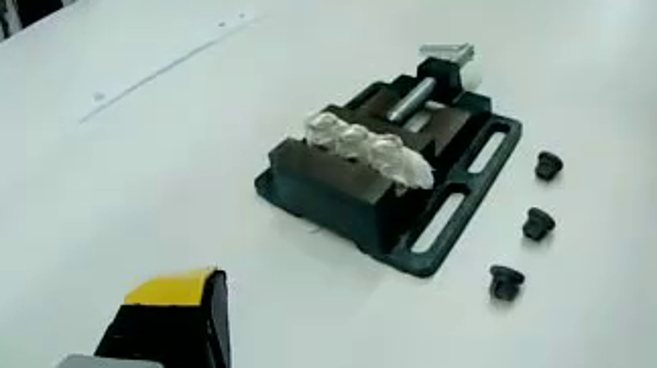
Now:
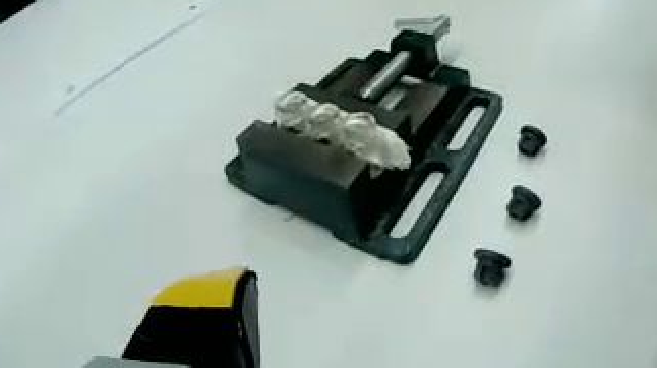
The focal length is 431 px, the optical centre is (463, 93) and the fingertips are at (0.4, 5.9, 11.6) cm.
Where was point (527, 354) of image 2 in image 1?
[539, 364]
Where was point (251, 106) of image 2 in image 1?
[282, 125]
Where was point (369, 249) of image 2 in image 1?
[390, 262]
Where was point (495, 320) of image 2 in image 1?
[510, 332]
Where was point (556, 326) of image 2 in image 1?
[567, 339]
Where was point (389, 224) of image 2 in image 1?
[411, 240]
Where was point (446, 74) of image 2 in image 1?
[469, 100]
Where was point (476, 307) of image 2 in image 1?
[491, 320]
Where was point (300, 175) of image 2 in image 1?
[328, 191]
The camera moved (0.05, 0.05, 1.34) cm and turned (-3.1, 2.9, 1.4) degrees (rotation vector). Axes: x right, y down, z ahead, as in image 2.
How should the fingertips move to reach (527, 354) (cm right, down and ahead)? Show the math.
Same point in image 1: (539, 364)
Lens distortion: too large to triangulate
Estimated depth ≈ 16.9 cm
Right of the camera ≈ 2.9 cm
Down from the camera ≈ 12.0 cm
Offset = (right, down, depth) − fingertips = (2.9, 12.0, 16.9) − (0.4, 5.9, 11.6) = (2.5, 6.1, 5.3) cm
Between the fingers? no
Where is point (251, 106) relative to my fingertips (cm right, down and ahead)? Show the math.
Same point in image 1: (282, 125)
Lens distortion: too large to triangulate
Estimated depth ≈ 31.6 cm
Right of the camera ≈ -17.0 cm
Down from the camera ≈ 1.1 cm
Offset = (right, down, depth) − fingertips = (-17.0, 1.1, 31.6) − (0.4, 5.9, 11.6) = (-17.4, -4.8, 20.0) cm
Between the fingers? no
